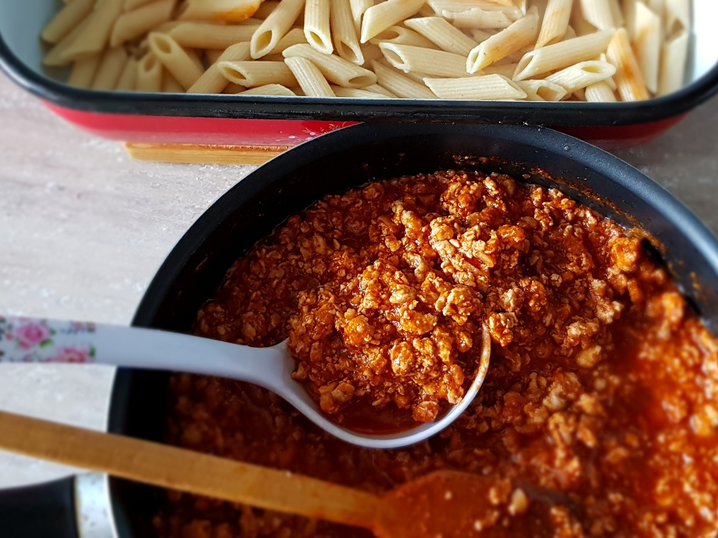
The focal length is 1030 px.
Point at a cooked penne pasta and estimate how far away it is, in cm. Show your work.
Pixel: (563, 55)
Endpoints: (515, 72), (612, 36)
Apparent size = sqrt((612 - 515)^2 + (72 - 36)^2) = 103 px
Real size: about 4.3 cm
Distance = focal length * real size / apparent size = 1030 * 4.3 / 103 = 43.0 cm
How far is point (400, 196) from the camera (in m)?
0.41
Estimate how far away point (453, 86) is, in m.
0.41
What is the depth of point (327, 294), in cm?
38.4
